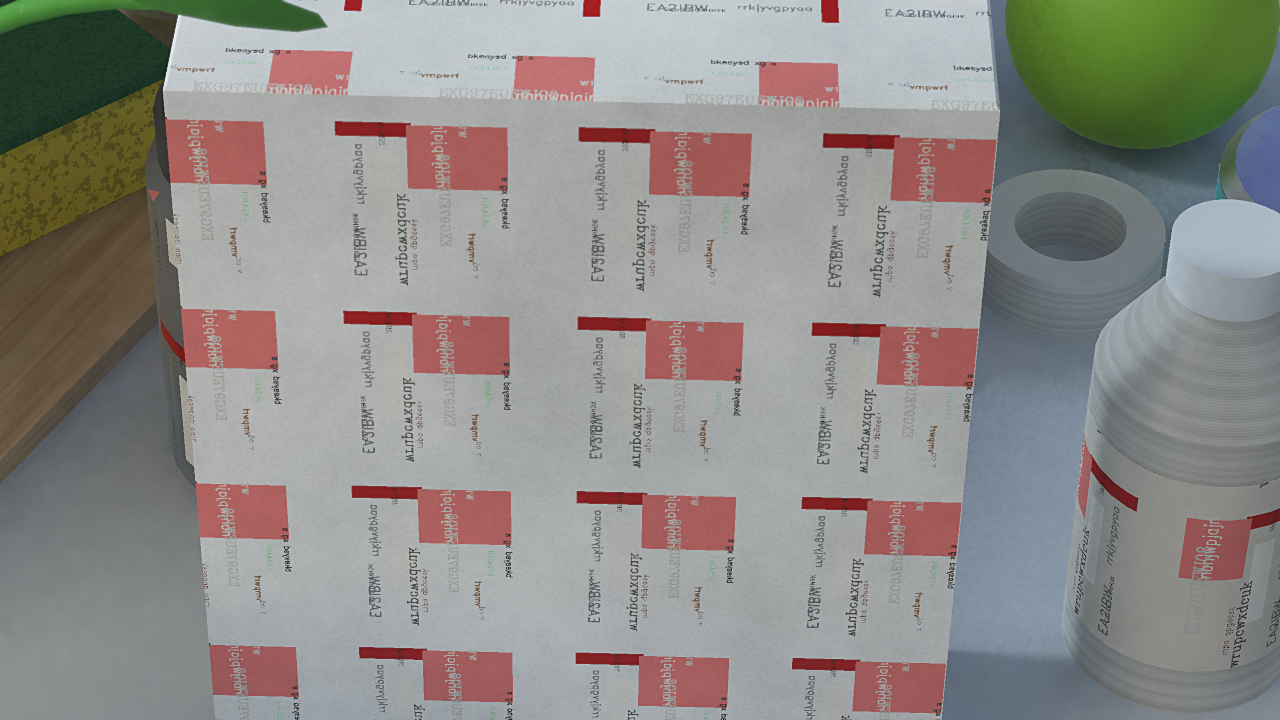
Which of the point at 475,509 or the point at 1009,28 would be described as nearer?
the point at 475,509

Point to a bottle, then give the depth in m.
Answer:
[1185,477], 0.873 m

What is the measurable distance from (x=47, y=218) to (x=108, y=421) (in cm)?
7.5

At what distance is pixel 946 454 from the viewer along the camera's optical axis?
32.19 inches

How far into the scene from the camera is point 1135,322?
2.885ft

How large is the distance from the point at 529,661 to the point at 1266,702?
0.20m

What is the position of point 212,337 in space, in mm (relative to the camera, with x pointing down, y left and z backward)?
(-5, 93, -800)

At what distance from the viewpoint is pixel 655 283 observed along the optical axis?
788mm

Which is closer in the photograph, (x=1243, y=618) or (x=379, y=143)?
(x=379, y=143)

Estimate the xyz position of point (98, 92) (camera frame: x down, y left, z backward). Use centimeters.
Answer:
(-7.5, 15.2, -103.5)

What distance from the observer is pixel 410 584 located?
84.6 cm

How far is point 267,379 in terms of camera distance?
808 mm

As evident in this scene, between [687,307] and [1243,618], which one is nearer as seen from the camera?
[687,307]

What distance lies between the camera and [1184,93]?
106.3 cm

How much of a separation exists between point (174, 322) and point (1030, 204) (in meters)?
0.26

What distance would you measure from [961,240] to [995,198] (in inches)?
10.90

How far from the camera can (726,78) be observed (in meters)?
0.76

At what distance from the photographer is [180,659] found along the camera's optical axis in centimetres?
93.2
